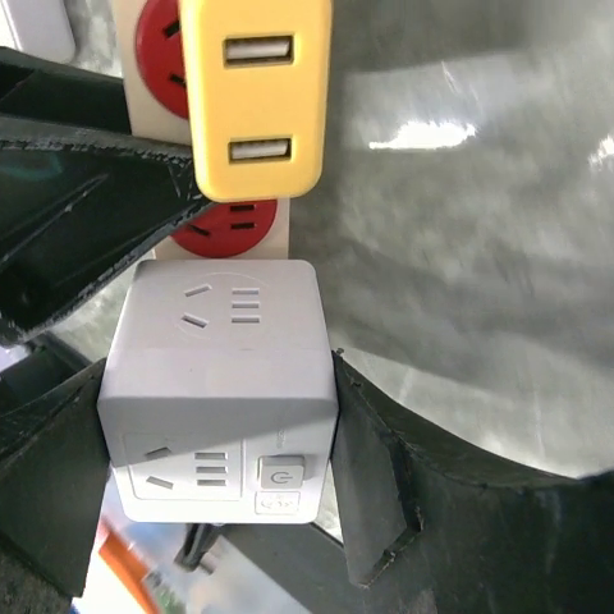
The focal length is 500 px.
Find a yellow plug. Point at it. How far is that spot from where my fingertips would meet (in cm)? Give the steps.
Where the fingertips would meet: at (220, 367), depth: about 14.9 cm
Yellow plug: at (256, 54), depth: about 9.9 cm
Ahead = object depth - fingertip depth = 9.9 - 14.9 = -5.0 cm
Right of the fingertips: about 0.9 cm
Down from the fingertips: about -6.8 cm
Straight-line distance = sqrt(ahead^2 + right^2 + down^2) = sqrt((-5.0)^2 + 0.9^2 + (-6.8)^2) = 8.5 cm
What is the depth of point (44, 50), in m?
0.231
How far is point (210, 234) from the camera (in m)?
0.161
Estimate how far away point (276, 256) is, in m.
0.167
